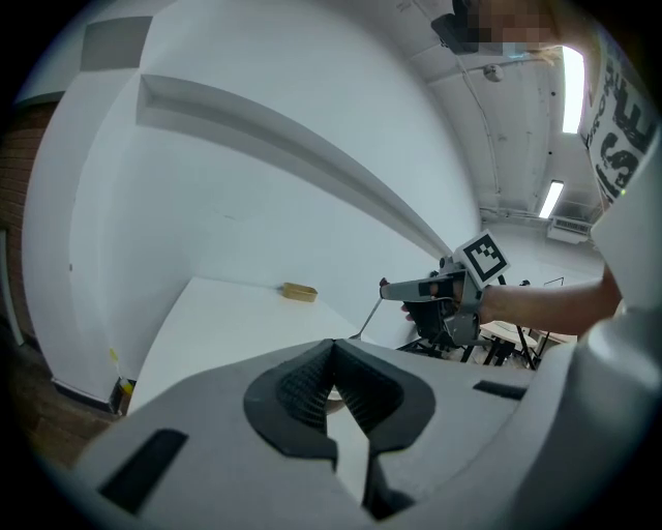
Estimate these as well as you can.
Find the distance between pixel (215,261) and the camera. In inches, please. Roughly is fine. Spell it out. -> Twenty-four inches.
Find the distance between the white wall @ (300,243) and the camera. In inches, please. Roughly is fine. Spell it out. -> Thirty-two inches.
Find the distance between pixel (420,129) and the camera. In inches, please. Roughly is fine. Spell it out. -> Forty inches.
Find the distance between pixel (246,325) and the camera. In inches, please. Roughly is fine. Spell it out. -> Sixteen inches.
Find the distance between pixel (400,171) and the camera. In inches, please. Roughly is fine. Spell it out. -> Thirty-seven inches.
Find the distance between pixel (326,247) and the camera. In inches, please. Roughly is fine. Spell it out. -> Thirty-six inches.
Can you tell me whether pixel (461,206) or pixel (469,235) is closer to the camera? -> Pixel (461,206).
